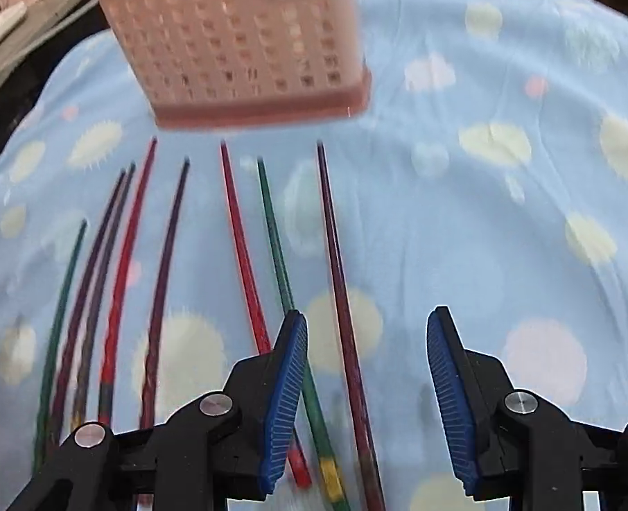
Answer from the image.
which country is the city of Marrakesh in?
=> Marrakesh is in Morocco.
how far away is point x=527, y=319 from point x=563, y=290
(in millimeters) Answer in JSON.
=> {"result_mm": 26}
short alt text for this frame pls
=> Colored sticks on a spotted blue cloth
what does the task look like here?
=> Possibly picking up or sorting thin sticks
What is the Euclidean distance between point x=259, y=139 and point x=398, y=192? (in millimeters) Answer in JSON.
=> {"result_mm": 116}
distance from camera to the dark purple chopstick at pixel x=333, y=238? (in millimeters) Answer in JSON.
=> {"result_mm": 252}
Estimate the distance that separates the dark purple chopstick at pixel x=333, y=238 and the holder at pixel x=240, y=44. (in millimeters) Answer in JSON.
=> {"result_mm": 145}
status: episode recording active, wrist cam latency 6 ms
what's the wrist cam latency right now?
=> The wrist cam latency is 6 ms.
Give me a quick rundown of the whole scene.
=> Several thin sticks in red, green and dark purple or brown tones lie in a loose row on a light blue cloth with pale spots. A pink perforated plastic container sits behind them. Two black gripper fingers with ridged blue pads reach in from the bottom of the frame.
